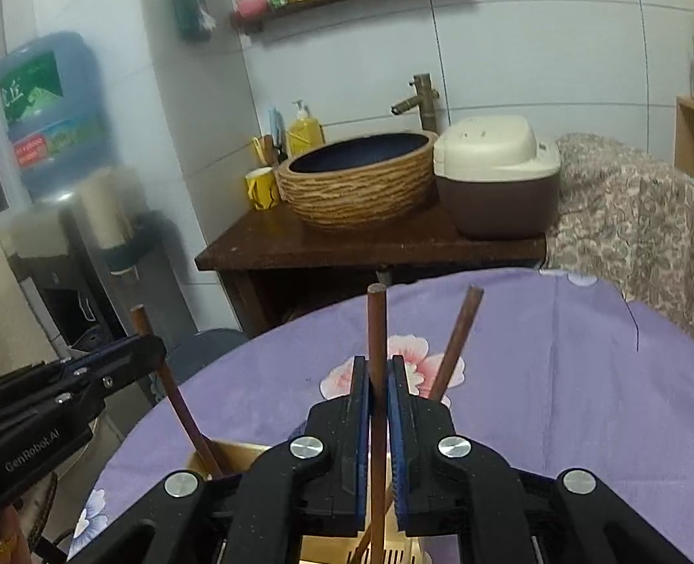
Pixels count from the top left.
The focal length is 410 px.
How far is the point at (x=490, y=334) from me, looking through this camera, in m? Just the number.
0.47
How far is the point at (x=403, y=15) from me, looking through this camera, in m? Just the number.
0.91
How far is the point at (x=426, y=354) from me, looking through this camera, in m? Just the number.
0.48
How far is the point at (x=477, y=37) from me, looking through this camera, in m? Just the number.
0.88
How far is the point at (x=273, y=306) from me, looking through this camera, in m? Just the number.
1.05
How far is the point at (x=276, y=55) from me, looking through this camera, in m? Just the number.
1.06
